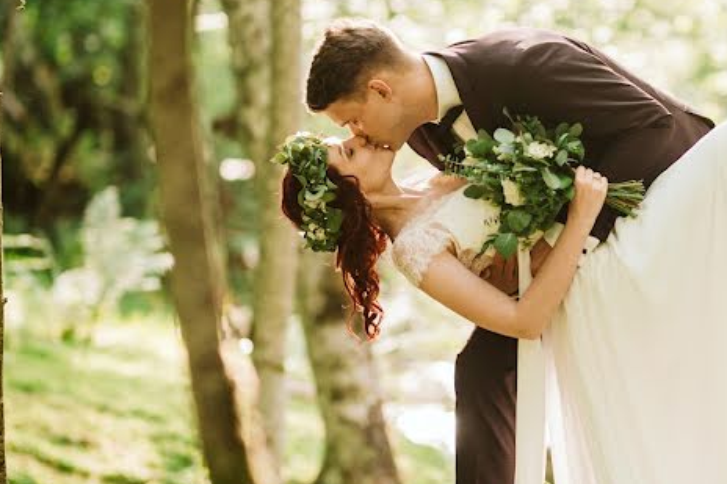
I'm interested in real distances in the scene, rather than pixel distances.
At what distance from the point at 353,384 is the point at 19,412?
2.23 m

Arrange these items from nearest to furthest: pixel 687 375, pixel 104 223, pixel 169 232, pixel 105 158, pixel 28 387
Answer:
1. pixel 169 232
2. pixel 687 375
3. pixel 28 387
4. pixel 104 223
5. pixel 105 158

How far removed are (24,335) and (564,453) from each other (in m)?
7.52

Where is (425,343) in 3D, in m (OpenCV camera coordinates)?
(0.57, 0.94, 11.30)

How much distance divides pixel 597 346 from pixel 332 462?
442 centimetres

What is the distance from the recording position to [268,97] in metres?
7.73

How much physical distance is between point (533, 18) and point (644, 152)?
6270mm

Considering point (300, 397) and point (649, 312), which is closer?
point (649, 312)

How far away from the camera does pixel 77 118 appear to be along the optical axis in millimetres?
19051

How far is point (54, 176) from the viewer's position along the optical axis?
18550 mm

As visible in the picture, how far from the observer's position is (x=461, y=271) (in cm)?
383

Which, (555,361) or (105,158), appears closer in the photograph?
(555,361)

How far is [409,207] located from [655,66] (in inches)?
314

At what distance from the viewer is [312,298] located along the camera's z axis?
318 inches

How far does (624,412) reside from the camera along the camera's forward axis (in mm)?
3853

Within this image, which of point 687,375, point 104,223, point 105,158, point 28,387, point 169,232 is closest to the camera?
point 169,232

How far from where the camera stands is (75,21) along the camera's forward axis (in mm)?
17100

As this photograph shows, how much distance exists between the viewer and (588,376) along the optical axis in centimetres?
392

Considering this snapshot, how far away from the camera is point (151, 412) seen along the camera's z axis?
9428mm

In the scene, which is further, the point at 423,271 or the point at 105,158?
the point at 105,158

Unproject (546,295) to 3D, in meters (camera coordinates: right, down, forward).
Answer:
(0.57, 0.17, 3.79)

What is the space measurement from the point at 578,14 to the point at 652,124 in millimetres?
6548

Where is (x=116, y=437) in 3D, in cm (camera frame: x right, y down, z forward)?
(-167, 134, 860)
